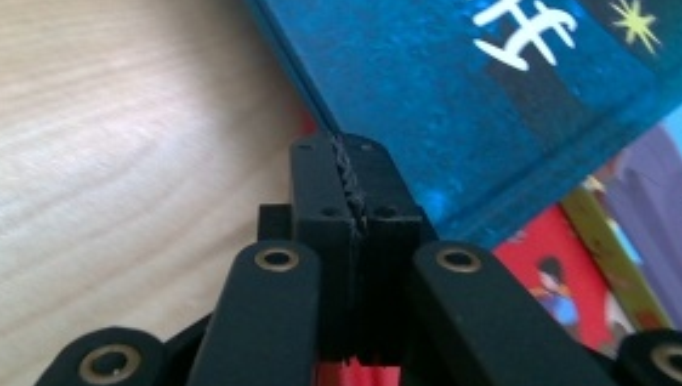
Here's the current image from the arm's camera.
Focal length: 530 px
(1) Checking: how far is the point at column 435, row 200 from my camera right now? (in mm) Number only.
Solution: 115
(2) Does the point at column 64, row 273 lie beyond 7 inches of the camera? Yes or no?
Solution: no
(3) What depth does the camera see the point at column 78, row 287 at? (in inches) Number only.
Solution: 4.0
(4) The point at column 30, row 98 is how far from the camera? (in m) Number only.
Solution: 0.105
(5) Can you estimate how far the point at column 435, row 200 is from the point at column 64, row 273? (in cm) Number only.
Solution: 7.8
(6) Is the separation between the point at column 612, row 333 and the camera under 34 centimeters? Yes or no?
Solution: yes
